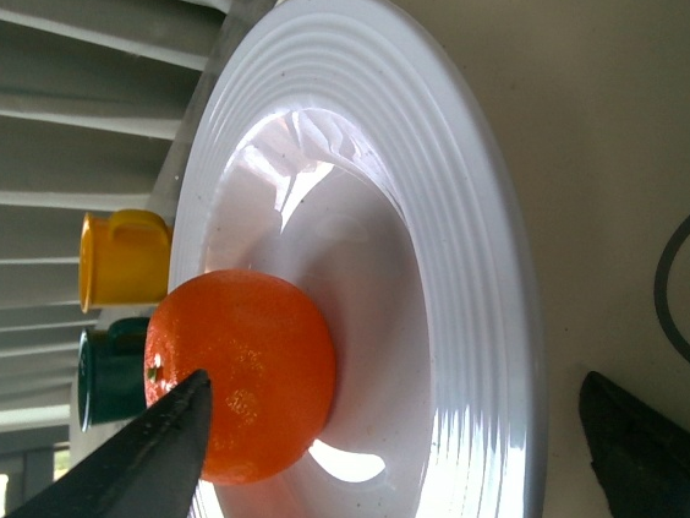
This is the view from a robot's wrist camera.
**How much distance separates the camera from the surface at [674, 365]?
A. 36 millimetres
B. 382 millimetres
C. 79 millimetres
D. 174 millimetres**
C. 79 millimetres

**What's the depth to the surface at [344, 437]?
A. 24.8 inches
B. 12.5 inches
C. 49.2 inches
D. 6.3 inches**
D. 6.3 inches

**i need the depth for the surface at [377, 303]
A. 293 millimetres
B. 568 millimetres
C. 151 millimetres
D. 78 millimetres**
C. 151 millimetres

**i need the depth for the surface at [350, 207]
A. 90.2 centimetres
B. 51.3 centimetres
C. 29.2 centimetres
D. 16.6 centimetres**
D. 16.6 centimetres

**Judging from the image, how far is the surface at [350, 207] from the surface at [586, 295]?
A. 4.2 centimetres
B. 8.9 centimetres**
B. 8.9 centimetres

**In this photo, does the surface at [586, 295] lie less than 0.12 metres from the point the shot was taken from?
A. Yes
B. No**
A. Yes

